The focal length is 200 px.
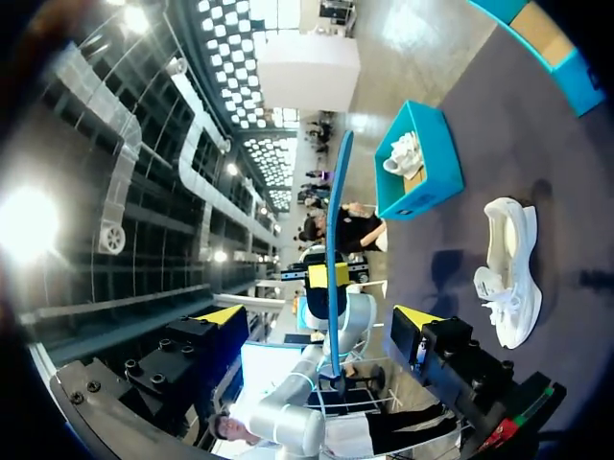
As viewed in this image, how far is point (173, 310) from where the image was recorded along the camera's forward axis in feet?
14.272

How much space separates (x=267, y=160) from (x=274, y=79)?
3479 millimetres

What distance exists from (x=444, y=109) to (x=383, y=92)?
3235 millimetres

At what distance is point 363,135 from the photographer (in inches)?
163.50

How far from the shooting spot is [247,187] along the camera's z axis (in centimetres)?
746.5

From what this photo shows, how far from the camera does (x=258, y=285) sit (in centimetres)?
734.4

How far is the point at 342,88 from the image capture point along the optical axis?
4.704 m

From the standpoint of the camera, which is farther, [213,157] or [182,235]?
[213,157]

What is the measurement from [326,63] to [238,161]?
5186 mm

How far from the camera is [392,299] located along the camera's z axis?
900 millimetres

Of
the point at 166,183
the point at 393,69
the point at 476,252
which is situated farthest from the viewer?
the point at 166,183

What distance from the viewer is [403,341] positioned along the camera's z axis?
94mm

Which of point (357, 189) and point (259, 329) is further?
point (259, 329)

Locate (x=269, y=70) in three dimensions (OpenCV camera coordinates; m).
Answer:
(-1.421, -4.580, 4.069)

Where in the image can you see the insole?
(332, 220)

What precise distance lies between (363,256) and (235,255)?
216.92 inches

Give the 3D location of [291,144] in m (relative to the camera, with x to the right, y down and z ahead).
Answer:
(-1.154, -3.609, 7.338)

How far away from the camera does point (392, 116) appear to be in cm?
256.4
